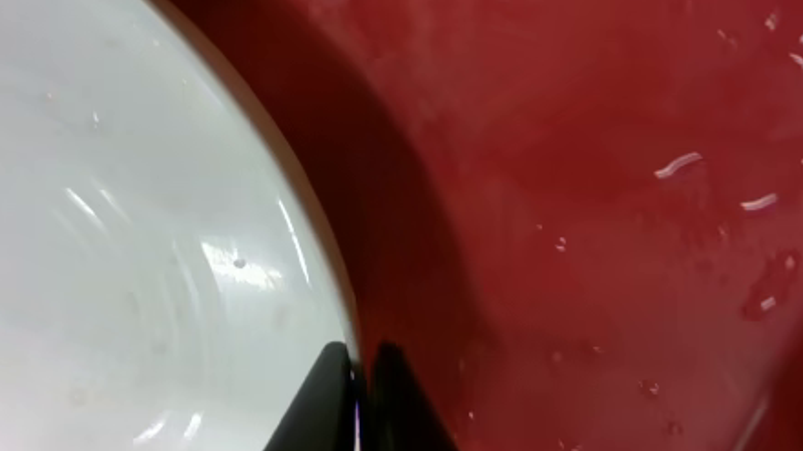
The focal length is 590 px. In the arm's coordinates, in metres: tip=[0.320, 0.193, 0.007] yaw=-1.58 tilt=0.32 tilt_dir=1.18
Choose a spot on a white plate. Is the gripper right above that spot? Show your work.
White plate: pixel (22, 190)
Where the gripper would land: (383, 320)
Gap right in the image ≈ -0.076 m
Gap up in the image ≈ 0.017 m
Image right, in the arm's axes = (cos(yaw), sin(yaw)) = (cos(-1.58), sin(-1.58)) = (-0.009, -1.000)
Image up, in the arm's axes = (-sin(yaw), cos(yaw)) = (1.000, -0.009)
Move = gap right * image right + gap up * image up = -0.076 * (-0.009, -1.000) + 0.017 * (1.000, -0.009) = (0.018, 0.076) m
Goal = tip + move = (0.320, 0.193) + (0.018, 0.076) = (0.338, 0.269) m
Length of the move = sqrt(0.018^2 + 0.076^2) = 0.078 m
Lined up (within 0.02 m)? 0.078 >= 0.02, so no
